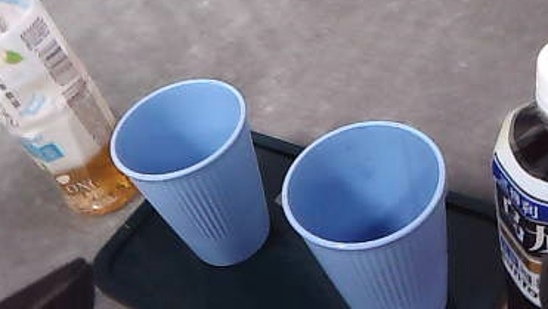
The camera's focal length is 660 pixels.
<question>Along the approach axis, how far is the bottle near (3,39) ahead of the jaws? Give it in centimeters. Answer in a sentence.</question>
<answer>The forward offset of the bottle near (3,39) from the gripper's fingertips along the gripper's axis is 28.9 cm.</answer>
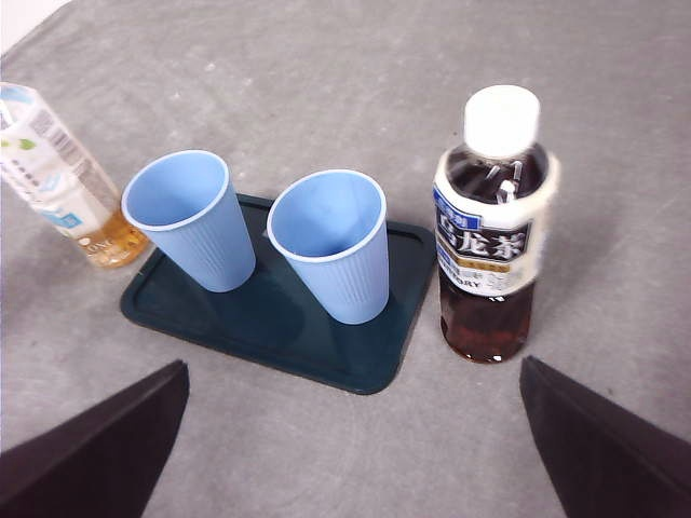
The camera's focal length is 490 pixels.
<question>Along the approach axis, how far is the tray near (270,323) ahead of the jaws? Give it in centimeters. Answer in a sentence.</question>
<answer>The forward offset of the tray near (270,323) from the gripper's fingertips along the gripper's axis is 25.7 cm.</answer>
